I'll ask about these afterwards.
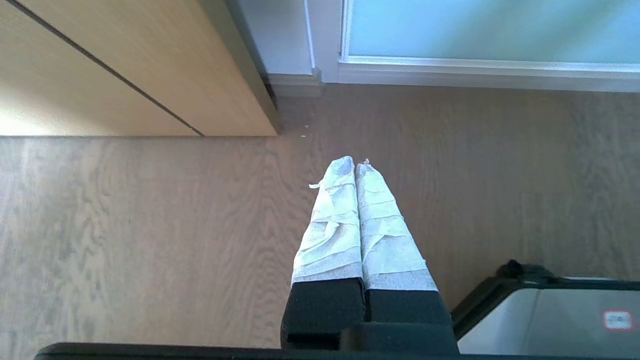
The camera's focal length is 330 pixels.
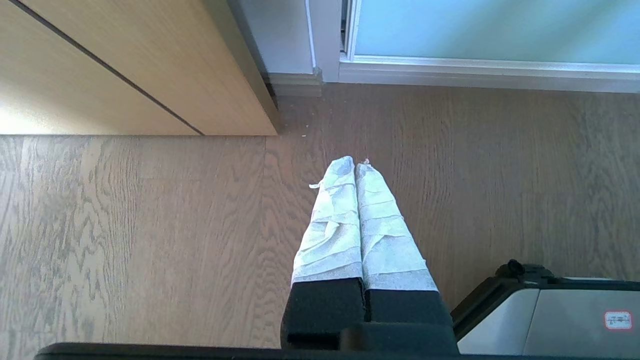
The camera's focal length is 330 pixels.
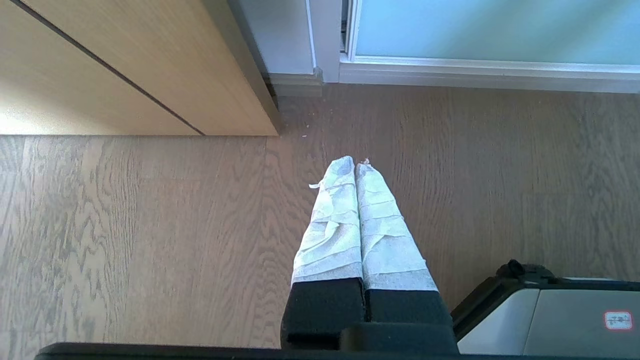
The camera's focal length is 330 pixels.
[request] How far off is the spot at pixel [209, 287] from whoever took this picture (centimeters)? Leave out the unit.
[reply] 63.8
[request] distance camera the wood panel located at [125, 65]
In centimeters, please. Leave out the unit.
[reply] 36.9
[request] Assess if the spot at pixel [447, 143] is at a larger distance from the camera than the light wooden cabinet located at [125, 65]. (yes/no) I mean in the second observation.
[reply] yes
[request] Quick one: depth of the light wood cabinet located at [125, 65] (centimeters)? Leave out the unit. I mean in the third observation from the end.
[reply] 37.0
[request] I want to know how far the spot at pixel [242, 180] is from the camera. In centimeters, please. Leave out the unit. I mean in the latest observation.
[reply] 66.6
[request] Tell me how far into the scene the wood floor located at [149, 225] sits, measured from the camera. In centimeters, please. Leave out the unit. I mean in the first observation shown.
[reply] 65.6
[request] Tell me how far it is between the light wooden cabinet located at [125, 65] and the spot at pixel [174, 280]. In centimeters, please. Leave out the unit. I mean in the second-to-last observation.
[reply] 43.0
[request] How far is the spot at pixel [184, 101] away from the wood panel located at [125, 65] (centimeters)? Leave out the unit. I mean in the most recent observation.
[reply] 11.2
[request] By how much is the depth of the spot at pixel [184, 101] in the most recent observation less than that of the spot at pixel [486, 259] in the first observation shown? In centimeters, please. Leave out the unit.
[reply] 16.2
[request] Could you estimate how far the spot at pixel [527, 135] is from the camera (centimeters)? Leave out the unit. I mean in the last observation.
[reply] 67.1
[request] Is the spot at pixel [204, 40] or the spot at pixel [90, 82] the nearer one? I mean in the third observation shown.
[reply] spot at pixel [204, 40]
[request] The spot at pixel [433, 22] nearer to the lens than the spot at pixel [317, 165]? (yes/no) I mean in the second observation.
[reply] yes
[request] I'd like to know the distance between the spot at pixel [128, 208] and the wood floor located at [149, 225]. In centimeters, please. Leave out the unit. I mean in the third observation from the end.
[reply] 5.8
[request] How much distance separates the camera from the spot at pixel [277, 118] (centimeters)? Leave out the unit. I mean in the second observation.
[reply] 63.9
